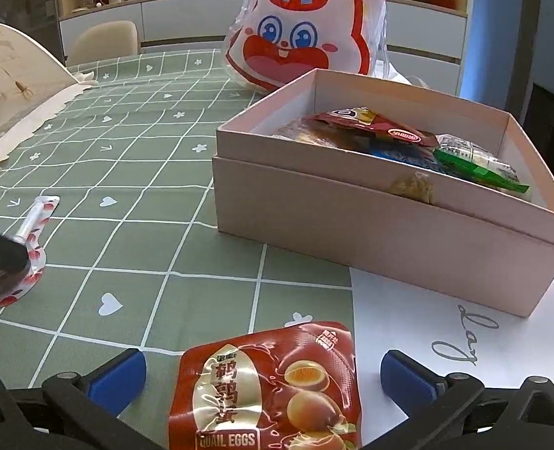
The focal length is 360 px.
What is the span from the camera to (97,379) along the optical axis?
3.41 inches

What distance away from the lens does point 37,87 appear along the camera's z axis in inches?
20.04

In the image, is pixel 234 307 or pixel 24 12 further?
pixel 24 12

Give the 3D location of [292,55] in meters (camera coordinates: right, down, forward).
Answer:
(0.021, -0.213, 0.422)

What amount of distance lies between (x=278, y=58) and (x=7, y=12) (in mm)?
1947

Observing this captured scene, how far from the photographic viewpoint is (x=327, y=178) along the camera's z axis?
18.2 centimetres

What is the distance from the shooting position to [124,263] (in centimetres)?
20.2

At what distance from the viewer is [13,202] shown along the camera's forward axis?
26.5 cm

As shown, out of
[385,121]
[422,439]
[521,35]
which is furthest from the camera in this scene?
[521,35]

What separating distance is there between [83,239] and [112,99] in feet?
1.239

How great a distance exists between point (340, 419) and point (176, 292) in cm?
10.7

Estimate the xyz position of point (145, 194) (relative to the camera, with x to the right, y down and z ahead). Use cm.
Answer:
(-10.0, -2.5, 26.6)

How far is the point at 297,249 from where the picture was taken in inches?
8.35

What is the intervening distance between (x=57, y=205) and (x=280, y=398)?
239 mm

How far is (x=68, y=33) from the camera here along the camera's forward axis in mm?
1287

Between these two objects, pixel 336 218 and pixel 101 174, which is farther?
pixel 101 174

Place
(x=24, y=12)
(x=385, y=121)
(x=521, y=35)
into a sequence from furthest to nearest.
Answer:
(x=521, y=35) → (x=24, y=12) → (x=385, y=121)

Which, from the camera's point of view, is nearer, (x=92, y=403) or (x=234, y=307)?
(x=92, y=403)

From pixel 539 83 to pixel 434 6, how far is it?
6.050ft

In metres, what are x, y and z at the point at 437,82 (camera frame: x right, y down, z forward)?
(0.646, -0.593, 1.295)

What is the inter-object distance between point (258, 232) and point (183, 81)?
1.492ft

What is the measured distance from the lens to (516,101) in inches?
97.70

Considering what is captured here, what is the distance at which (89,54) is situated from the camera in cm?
108.3
